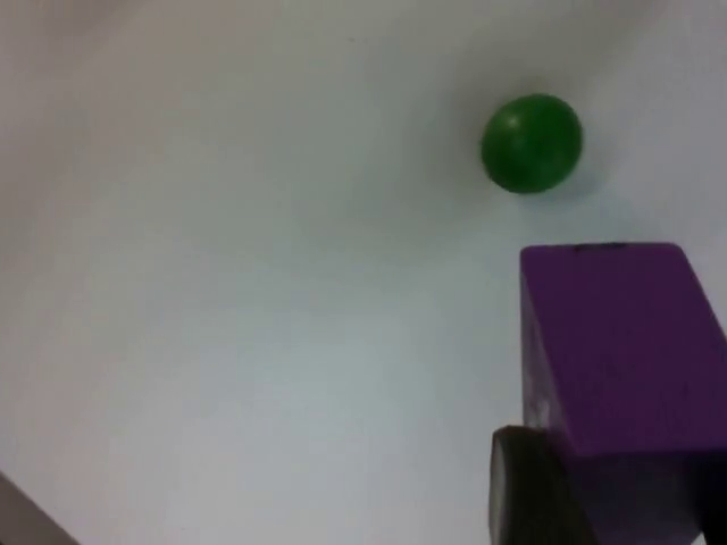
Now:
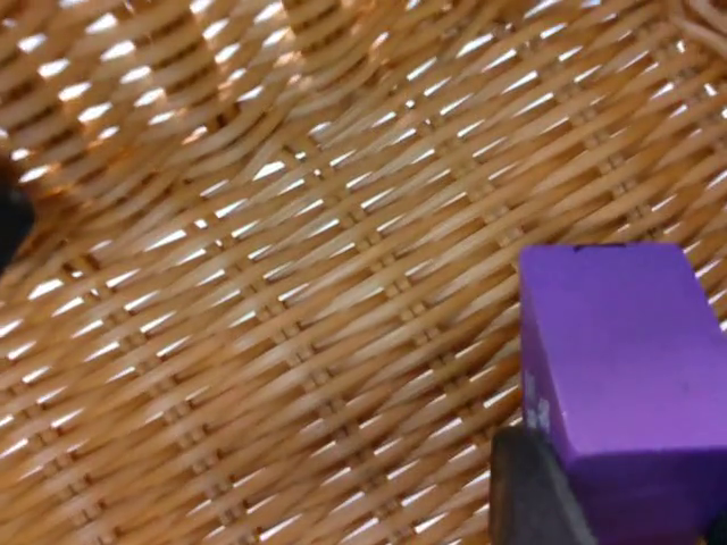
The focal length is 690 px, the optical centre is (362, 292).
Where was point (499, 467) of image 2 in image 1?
on the gripper
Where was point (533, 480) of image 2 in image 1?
on the gripper
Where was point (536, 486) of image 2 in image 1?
on the gripper
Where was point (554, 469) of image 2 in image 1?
on the gripper
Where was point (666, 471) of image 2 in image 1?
on the gripper
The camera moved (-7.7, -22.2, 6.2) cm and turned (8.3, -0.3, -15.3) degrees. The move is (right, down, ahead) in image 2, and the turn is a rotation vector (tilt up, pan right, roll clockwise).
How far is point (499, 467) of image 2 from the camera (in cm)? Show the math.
Same point in image 1: it moves with the camera, so can't triangulate
Depth by eye ≈ 10.6 cm
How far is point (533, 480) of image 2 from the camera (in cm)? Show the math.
Same point in image 1: it moves with the camera, so can't triangulate
Depth by eye ≈ 9.6 cm
